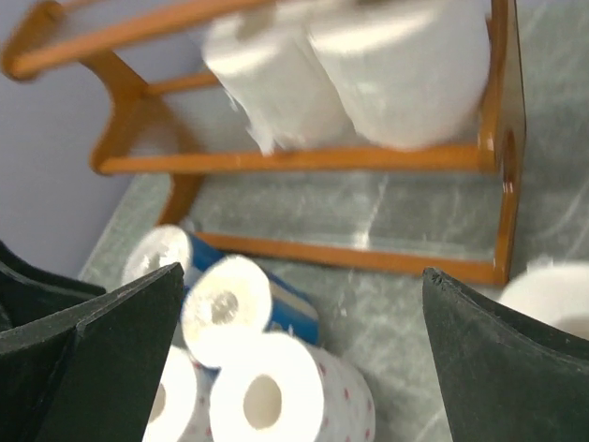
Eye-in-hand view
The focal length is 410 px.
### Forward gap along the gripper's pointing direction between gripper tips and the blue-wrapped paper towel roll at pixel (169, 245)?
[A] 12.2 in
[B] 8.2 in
B

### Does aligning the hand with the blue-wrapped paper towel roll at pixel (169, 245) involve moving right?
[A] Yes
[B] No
B

